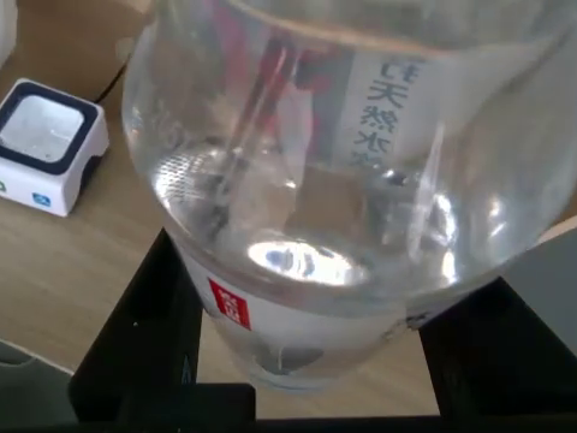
Prompt: Distance between pixel x=45, y=250 and pixel x=0, y=144 please
(Unit: centimetres)
Response: Roughly 11.2cm

Prompt: At what distance from the camera does pixel x=54, y=177 appear, in centimetres?
Response: Roughly 37.8cm

Prompt: please estimate depth for pixel x=94, y=243
(Unit: centimetres)
Response: Roughly 40.6cm

